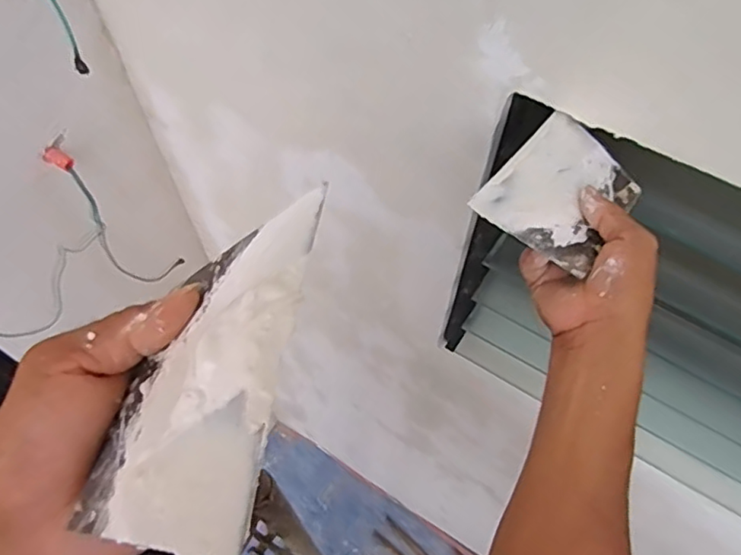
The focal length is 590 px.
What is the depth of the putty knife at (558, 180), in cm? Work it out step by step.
Edges: (473, 194), (588, 272)
Actual size across the line of sight: about 10.5 cm
Size in the image = sqrt((588 - 473)^2 + (272 - 194)^2) = 139 px
Distance = focal length * actual size / size in the image = 590 * 10.5 / 139 = 44.6 cm
